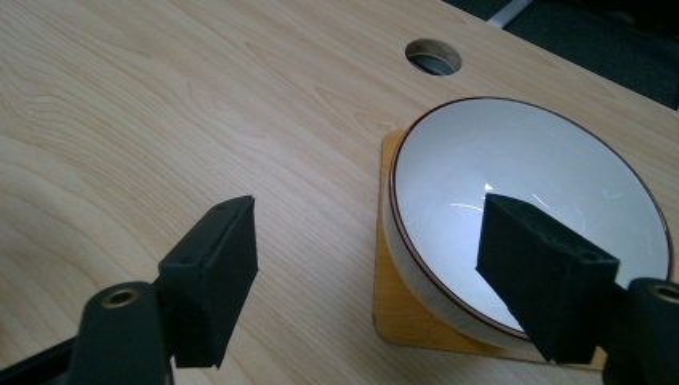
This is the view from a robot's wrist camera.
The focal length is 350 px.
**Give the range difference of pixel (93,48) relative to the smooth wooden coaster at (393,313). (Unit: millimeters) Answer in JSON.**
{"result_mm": 86}

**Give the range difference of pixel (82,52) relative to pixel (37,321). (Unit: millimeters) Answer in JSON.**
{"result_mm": 97}

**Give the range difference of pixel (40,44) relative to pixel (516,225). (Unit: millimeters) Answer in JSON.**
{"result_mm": 177}

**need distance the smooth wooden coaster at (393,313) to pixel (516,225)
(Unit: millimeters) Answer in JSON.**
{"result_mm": 109}

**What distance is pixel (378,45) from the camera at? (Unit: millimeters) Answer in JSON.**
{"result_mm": 297}

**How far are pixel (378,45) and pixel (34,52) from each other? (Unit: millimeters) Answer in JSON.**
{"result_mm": 263}

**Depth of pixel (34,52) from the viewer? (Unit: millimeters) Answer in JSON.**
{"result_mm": 255}

